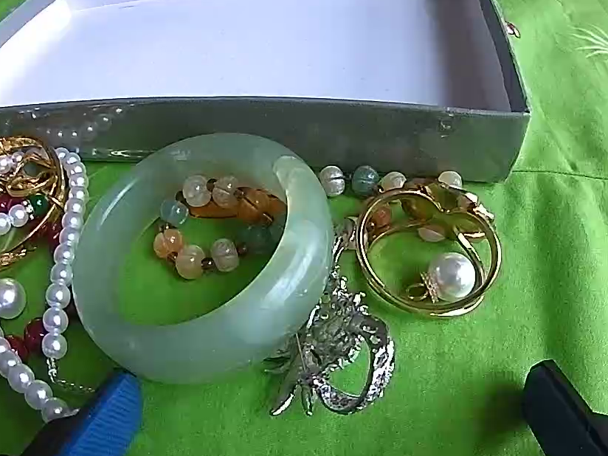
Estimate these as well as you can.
1. If the pearl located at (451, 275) were pushed sideways until it fit snugly against the silver brooch, which way would it travel in the photo, right or left?
left
2. To put the pearl dead centre, is aiming the camera a bit more to the right the correct fix?
yes
